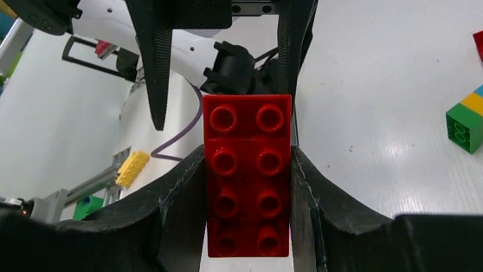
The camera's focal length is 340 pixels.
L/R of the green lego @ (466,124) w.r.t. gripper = right
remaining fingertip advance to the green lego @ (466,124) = 127 millimetres
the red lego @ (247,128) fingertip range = 27 millimetres
